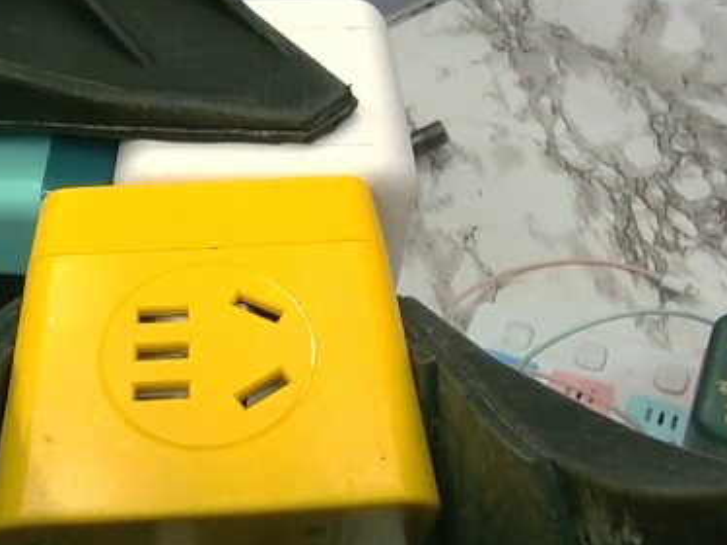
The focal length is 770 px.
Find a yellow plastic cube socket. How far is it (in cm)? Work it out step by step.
Position in the image: (216, 417)
Edge pixels: (6, 416), (414, 395)
Size in the image = sqrt((414 - 6)^2 + (416 - 395)^2) = 409 px
True size ≈ 5.6 cm
Depth = focal length * true size / size in the image = 770 * 5.6 / 409 = 10.5 cm
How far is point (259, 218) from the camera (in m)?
0.12
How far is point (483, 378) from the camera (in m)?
0.10
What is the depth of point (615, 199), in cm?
52.8
